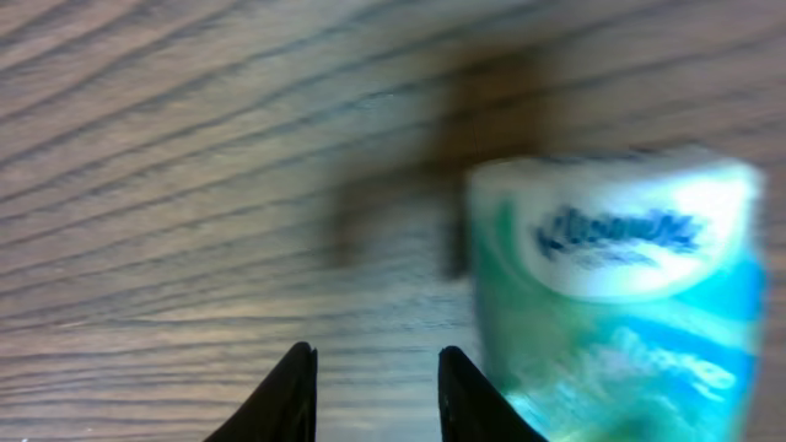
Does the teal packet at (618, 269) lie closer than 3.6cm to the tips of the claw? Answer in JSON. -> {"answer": false}
